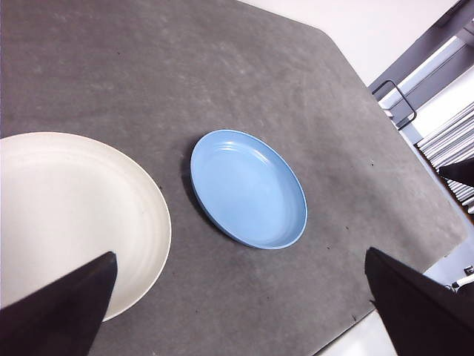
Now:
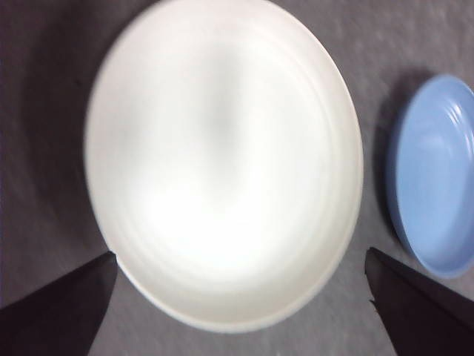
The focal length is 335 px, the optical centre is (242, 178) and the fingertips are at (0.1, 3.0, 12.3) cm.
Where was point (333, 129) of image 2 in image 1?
[138, 186]
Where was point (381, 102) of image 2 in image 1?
[179, 161]
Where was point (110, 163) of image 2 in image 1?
out of view
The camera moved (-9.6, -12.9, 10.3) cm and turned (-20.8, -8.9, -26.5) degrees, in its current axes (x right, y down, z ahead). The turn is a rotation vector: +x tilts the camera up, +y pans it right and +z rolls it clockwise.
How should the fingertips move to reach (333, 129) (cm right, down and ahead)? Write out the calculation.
Match in image 1: (138, 186)
Lens distortion: small
With the camera's turn undone = (138, 186) rotated by (20.8, 8.9, 26.5) degrees = (222, 27)
Shift in x = 222 − 333 = -111 px
Pixels from centre = 222 − 242 = -20 px
Depth = (focal length × move right − pixels from centre × move ahead) ÷ shift = (335 × (-9.6) − (-20) × 10.3) ÷ (-111) = (-3216 − (-206)) ÷ (-111) = -3010 ÷ (-111) = 27.1 cm
Right of the camera = (x − centre x) × depth ÷ focal length = (333 − 242) × 27.1 ÷ 335 = 7.4 cm
Down from the camera = (y − centre y) × depth ÷ focal length = (129 − 178) × 27.1 ÷ 335 = -4.0 cm
Offset = (right, down, depth) − fingertips = (7.4, -4.0, 27.1) − (0.1, 3.0, 12.3) = (7.3, -7.0, 14.8) cm
Between the fingers? no
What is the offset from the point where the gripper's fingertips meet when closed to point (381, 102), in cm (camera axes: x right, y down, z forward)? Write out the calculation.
Match in image 1: (179, 161)
Lens distortion: small
With the camera's turn undone = (179, 161) rotated by (20.8, 8.9, 26.5) degrees = (272, 19)
Shift in x = 272 − 381 = -109 px
Pixels from centre = 272 − 242 = 30 px
Depth = (focal length × move right − pixels from centre × move ahead) ÷ shift = (335 × (-9.6) − 30 × 10.3) ÷ (-109) = (-3216 − 309) ÷ (-109) = -3525 ÷ (-109) = 32.3 cm
Right of the camera ≈ 13.3 cm
Down from the camera ≈ -7.3 cm
Offset = (right, down, depth) − fingertips = (13.3, -7.3, 32.3) − (0.1, 3.0, 12.3) = (13.2, -10.3, 20.0) cm
Between the fingers? no
